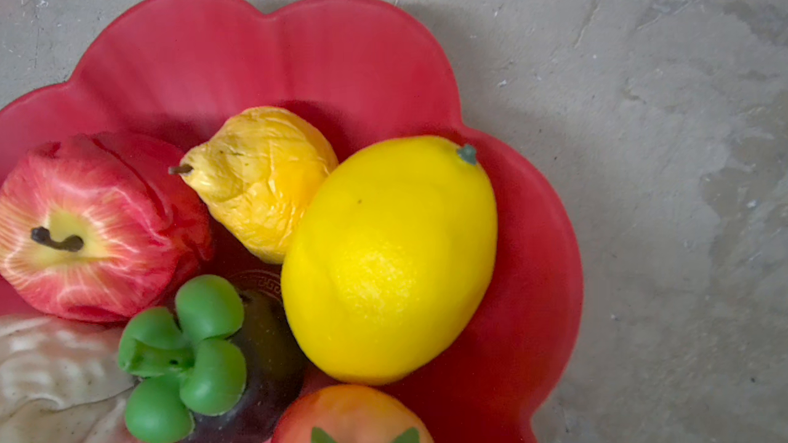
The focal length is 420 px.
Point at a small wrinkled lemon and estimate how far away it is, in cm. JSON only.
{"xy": [260, 178], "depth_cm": 14.4}
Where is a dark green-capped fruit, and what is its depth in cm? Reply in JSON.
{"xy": [268, 352], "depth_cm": 13.8}
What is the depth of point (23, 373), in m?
0.129
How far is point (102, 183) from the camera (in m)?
0.132
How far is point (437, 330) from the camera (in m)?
0.118
